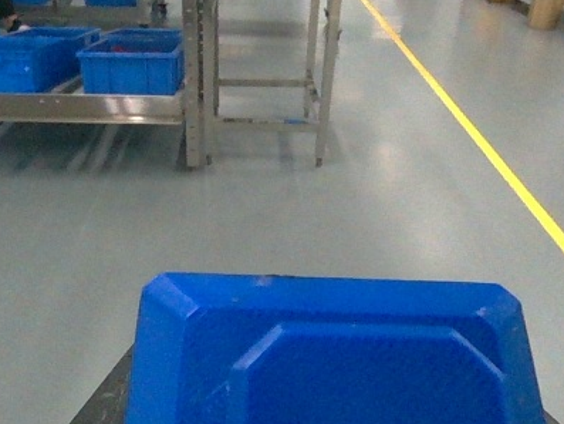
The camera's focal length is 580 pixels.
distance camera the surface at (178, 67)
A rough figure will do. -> 216 cm
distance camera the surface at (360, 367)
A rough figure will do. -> 6 cm
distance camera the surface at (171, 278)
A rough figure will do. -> 7 cm
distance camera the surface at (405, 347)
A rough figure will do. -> 7 cm
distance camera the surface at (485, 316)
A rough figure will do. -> 7 cm
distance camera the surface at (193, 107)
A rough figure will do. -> 224 cm
